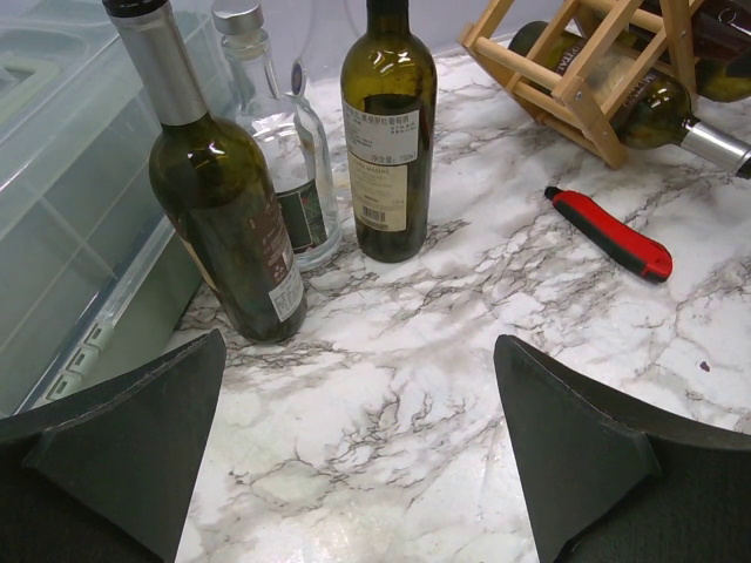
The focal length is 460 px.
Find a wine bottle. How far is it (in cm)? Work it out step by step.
Location: (212, 188)
Edge pixels: (152, 183), (259, 147)
Apparent span = sqrt((259 - 152)^2 + (183 - 147)^2) = 113 px
Physical span: about 6.9 cm
Depth = focal length * physical span / apparent span = 460 * 6.9 / 113 = 28.1 cm
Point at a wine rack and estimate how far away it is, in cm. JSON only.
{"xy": [572, 106], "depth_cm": 37.7}
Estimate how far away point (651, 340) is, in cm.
41.5
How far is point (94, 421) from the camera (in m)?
0.08
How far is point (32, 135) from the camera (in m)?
0.28
